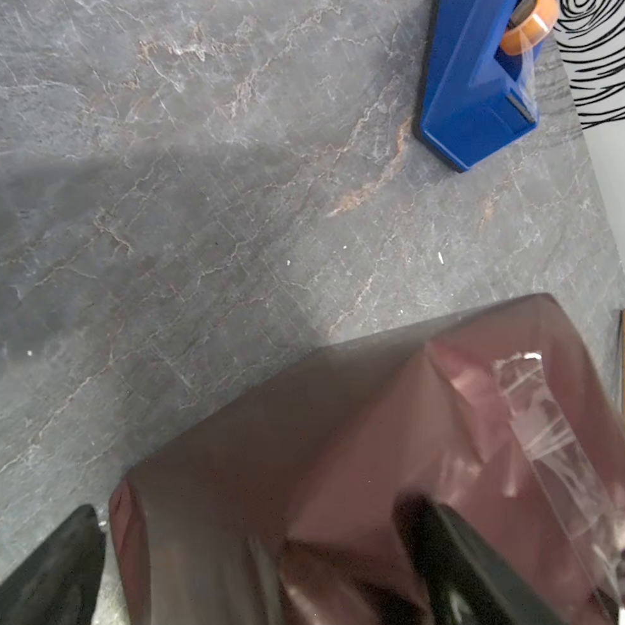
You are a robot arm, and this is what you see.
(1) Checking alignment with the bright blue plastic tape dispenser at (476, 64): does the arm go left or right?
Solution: right
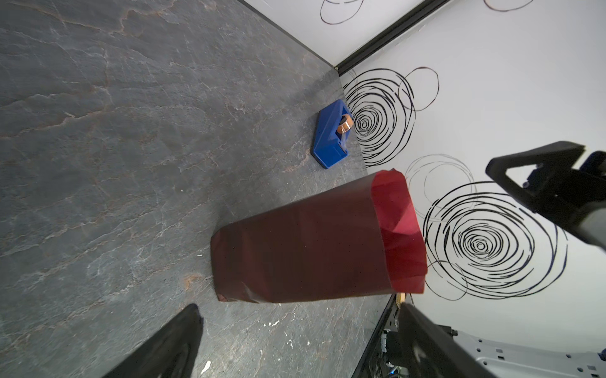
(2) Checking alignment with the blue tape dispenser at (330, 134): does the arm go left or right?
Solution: right
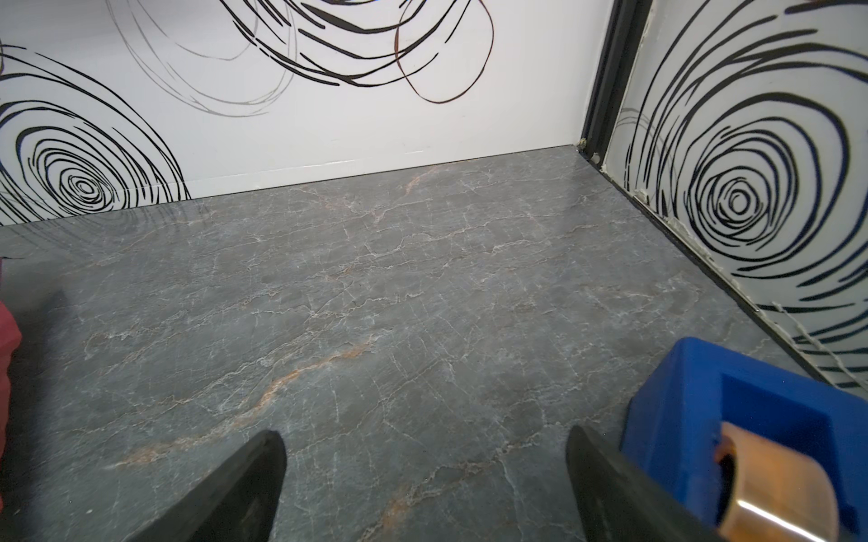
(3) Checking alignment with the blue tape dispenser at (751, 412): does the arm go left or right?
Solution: right
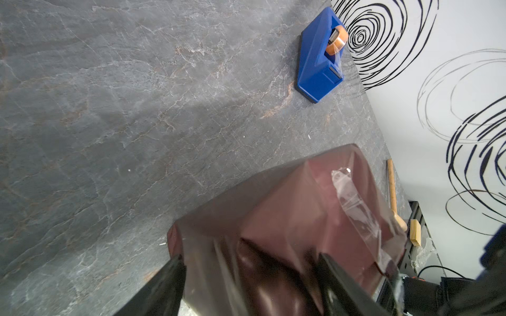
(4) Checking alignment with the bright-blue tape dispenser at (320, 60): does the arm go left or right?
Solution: right
